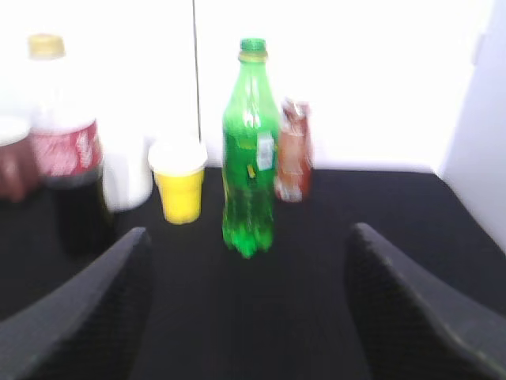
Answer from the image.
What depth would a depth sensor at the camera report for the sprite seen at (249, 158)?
14.6 in
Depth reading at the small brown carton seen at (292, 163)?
19.1 in
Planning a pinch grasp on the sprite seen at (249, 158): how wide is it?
2.1 in
